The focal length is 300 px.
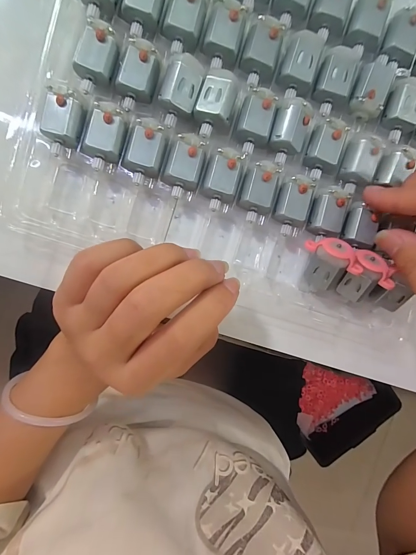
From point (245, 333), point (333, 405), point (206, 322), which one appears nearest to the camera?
point (206, 322)

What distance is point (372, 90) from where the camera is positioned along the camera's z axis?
0.167m

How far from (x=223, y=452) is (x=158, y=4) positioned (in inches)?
12.54

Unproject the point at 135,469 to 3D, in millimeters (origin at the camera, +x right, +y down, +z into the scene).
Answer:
(-56, 146, 227)

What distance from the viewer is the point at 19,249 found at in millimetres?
171

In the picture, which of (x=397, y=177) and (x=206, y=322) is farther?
(x=397, y=177)

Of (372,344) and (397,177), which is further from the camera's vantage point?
(372,344)

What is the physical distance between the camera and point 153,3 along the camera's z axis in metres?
0.151

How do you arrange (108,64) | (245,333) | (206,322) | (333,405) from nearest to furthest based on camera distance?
(206,322) → (108,64) → (245,333) → (333,405)

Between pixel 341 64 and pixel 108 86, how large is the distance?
127mm

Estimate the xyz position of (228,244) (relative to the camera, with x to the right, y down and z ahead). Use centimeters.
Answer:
(1.3, -2.0, 18.4)

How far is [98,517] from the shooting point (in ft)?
0.610

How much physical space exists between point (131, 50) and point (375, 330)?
8.59 inches

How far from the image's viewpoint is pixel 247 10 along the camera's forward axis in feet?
0.531

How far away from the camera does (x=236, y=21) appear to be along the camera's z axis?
0.514 feet

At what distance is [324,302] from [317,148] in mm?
93

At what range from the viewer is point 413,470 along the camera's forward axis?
0.226 meters

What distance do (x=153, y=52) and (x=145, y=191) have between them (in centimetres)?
6.9

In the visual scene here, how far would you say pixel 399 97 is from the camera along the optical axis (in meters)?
0.170

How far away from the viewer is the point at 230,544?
190 mm

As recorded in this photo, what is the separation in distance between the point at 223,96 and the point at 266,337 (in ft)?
0.467

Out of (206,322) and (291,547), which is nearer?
(206,322)

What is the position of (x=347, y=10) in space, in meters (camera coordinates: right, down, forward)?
(0.076, -0.145, 0.162)
